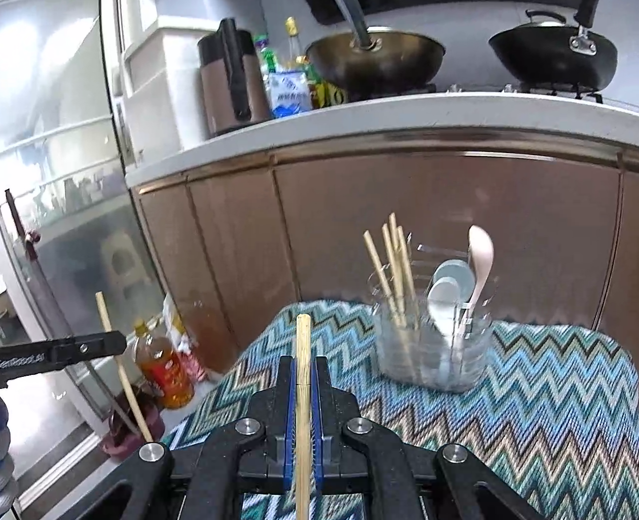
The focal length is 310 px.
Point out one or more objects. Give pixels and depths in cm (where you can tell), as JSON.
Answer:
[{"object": "clear holder", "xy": [435, 356]}, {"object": "zigzag cloth", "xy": [545, 396], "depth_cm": 27.0}]

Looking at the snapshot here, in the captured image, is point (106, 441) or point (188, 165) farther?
point (106, 441)

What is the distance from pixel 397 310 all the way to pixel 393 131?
24.6cm

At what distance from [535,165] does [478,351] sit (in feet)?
0.82

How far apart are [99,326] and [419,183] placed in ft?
3.66

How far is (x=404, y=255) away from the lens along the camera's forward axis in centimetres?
36.5

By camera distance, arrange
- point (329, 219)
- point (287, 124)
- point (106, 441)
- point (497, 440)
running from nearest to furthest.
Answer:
point (497, 440), point (287, 124), point (329, 219), point (106, 441)

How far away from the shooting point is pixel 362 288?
0.55 meters

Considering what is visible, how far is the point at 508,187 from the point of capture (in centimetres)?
35.2

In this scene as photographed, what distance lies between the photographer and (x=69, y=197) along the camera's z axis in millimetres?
772

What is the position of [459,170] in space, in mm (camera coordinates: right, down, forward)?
(191, -124, 379)

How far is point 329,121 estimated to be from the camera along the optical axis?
434 millimetres

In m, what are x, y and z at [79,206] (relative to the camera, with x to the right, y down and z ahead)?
(-0.814, -0.204, 0.811)

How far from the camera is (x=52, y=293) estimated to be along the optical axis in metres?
0.74

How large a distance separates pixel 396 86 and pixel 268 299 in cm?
57.2

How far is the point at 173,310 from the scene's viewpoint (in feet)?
3.30

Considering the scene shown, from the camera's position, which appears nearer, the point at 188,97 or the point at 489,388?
the point at 489,388

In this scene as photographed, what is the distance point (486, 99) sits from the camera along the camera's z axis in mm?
311
